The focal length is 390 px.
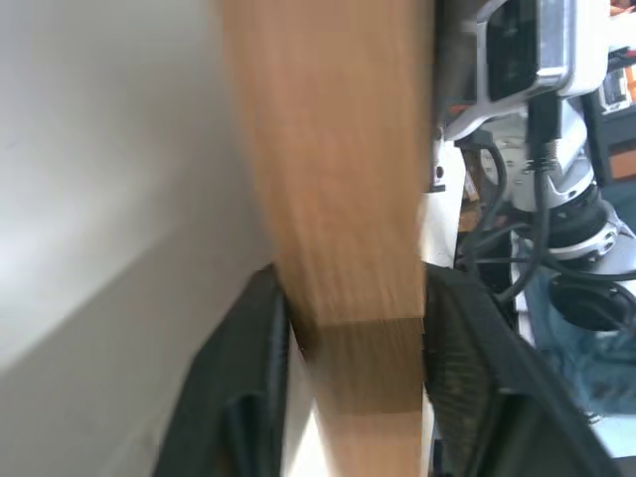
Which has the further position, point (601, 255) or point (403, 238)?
point (601, 255)

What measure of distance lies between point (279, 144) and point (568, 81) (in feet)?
0.420

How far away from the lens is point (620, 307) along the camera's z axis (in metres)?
0.285

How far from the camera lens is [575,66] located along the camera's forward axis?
0.437ft

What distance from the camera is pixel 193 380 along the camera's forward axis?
6.2 centimetres

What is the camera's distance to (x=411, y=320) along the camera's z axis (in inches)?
2.76

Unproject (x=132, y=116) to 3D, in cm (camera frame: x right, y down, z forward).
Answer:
(-6.3, -4.2, 13.1)

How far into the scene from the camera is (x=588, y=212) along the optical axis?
0.270m

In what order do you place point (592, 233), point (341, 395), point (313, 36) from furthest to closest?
point (592, 233) > point (341, 395) > point (313, 36)

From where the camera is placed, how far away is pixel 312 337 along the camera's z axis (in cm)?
7.6

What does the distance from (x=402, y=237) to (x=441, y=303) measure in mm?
17

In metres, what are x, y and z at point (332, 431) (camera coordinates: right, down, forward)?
(0.003, 0.045, 0.091)

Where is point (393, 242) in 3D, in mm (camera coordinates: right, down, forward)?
(12, 0, 65)

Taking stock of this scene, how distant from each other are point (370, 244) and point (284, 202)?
0.016m

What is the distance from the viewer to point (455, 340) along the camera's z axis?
0.066 meters

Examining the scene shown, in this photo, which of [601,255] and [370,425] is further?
[601,255]

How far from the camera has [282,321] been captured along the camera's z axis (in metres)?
0.072

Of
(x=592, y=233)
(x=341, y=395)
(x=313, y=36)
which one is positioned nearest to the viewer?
(x=313, y=36)

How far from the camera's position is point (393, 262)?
0.066 metres

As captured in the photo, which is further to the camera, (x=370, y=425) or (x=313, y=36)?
(x=370, y=425)

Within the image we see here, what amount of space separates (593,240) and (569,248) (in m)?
0.016

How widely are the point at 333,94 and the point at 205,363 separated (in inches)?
1.82

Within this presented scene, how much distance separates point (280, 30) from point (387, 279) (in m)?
0.042
